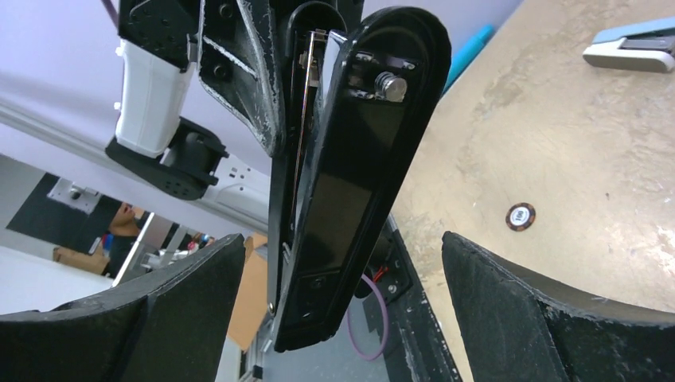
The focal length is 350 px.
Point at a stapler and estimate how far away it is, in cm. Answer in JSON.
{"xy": [634, 47], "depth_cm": 40.0}
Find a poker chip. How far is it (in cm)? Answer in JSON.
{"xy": [521, 215], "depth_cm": 45.4}
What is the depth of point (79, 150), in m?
0.728
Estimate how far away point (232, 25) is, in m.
0.172
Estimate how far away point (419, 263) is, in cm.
57.4
